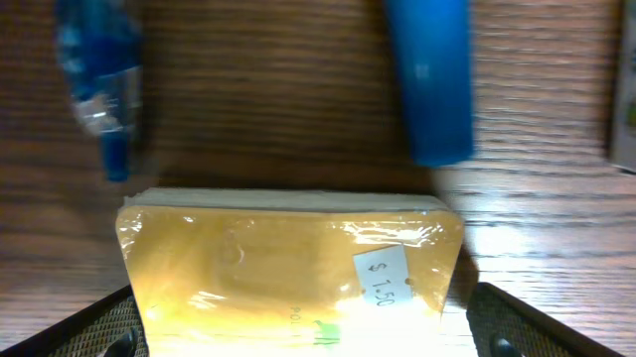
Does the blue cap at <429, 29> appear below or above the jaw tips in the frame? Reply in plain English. The blue cap at <429, 29> appears above the jaw tips in the frame.
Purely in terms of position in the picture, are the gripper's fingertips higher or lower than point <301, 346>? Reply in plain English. The gripper's fingertips are higher in the picture.
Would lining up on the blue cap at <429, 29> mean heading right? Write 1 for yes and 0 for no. 1
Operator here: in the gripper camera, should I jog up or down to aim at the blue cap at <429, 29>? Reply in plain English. Judging by the wrist camera, the tool tip reaches alignment with the blue cap at <429, 29> by moving up.
